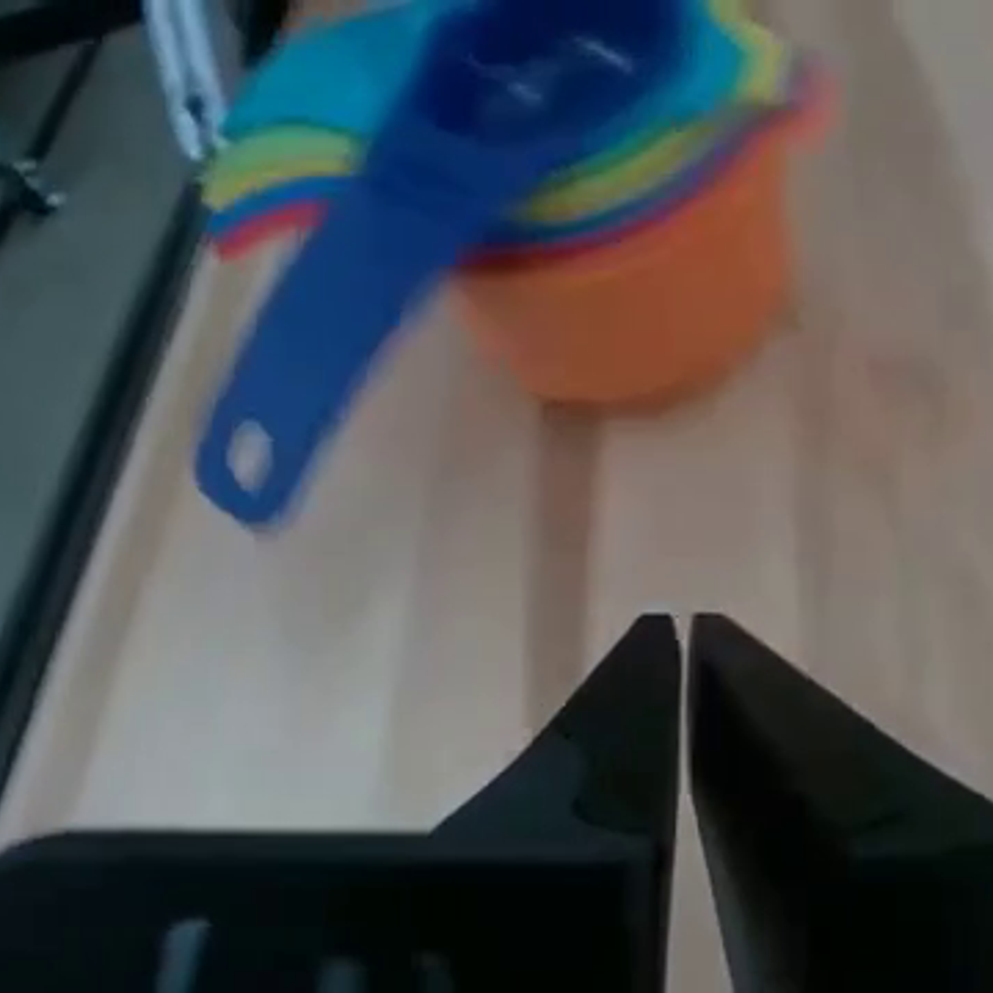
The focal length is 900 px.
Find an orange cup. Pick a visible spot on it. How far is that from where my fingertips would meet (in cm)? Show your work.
Where the fingertips would meet: at (689, 658), depth: about 10.9 cm
Orange cup: at (622, 326), depth: about 18.3 cm
Forward = object depth - fingertip depth = 18.3 - 10.9 = 7.4 cm
Right of the fingertips: about -0.7 cm
Down from the fingertips: about -5.5 cm
Total distance = sqrt(forward^2 + right^2 + down^2) = sqrt(7.4^2 + (-0.7)^2 + (-5.5)^2) = 9.2 cm
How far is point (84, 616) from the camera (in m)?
0.221
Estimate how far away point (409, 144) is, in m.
0.157
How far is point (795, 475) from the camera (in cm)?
18.5
